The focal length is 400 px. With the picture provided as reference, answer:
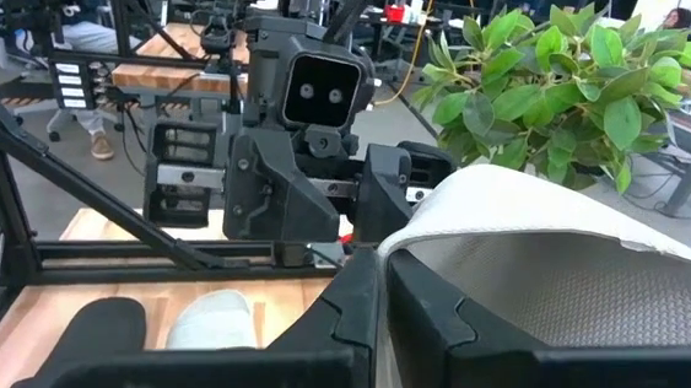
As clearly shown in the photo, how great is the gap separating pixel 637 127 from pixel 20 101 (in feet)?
12.62

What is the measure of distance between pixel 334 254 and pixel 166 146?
464mm

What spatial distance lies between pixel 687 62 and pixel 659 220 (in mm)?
3132

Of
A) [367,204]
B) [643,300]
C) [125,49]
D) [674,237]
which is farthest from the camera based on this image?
[674,237]

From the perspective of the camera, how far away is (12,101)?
2995 mm

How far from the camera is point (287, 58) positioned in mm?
214

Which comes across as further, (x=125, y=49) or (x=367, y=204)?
(x=125, y=49)

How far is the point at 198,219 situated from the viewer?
0.659ft

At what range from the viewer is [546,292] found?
5.17 inches

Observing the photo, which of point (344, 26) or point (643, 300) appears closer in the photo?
point (643, 300)

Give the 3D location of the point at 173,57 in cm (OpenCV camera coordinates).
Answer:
(-66.9, -53.3, 156.3)

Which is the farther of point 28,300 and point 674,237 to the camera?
point 674,237

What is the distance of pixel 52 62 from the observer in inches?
56.29

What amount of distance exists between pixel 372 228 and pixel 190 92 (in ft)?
4.79

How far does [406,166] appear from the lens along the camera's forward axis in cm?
21.0

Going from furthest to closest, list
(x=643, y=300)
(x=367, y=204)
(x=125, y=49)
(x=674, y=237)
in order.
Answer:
(x=674, y=237), (x=125, y=49), (x=367, y=204), (x=643, y=300)

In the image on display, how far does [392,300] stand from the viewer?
0.09 m

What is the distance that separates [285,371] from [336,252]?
24.17 inches

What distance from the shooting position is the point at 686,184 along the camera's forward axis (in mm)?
2762

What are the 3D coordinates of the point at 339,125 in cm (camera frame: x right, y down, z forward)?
(-0.3, -3.9, 22.8)

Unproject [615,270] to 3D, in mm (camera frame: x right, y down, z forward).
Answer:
(83, 24, 120)

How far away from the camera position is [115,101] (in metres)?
1.55

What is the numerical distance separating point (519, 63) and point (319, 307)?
1.044 feet
